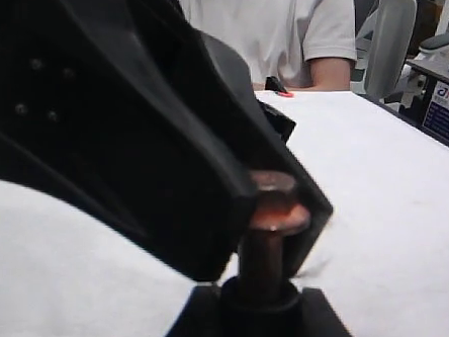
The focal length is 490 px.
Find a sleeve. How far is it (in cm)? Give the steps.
Pixel: (329, 38)
Opposite edges: (311, 17), (354, 15)
Size in pixels = sqrt((354 - 311)^2 + (17 - 15)^2) = 43 px
True size ≈ 8.9 cm
Depth = focal length * true size / size in pixels = 490 * 8.9 / 43 = 101.4 cm
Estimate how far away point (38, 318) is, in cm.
26.8
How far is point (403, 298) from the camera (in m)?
0.327
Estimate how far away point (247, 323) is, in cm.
9.6
